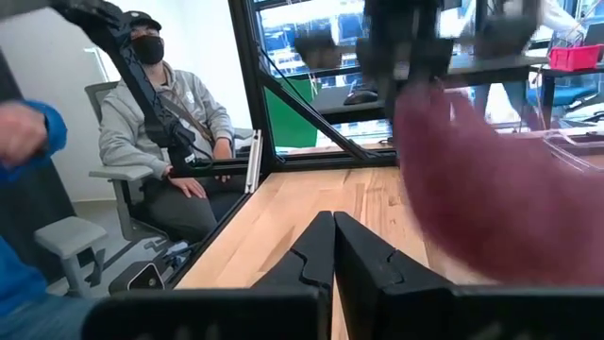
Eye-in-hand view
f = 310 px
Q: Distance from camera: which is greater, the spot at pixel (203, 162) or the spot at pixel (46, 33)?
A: The spot at pixel (46, 33).
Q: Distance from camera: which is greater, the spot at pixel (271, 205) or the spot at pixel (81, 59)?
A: The spot at pixel (81, 59).
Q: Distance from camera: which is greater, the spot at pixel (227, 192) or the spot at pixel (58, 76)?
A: The spot at pixel (58, 76).
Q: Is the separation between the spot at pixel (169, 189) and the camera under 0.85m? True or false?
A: False.
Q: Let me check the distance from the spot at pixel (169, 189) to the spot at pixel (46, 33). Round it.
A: Around 1.4m.
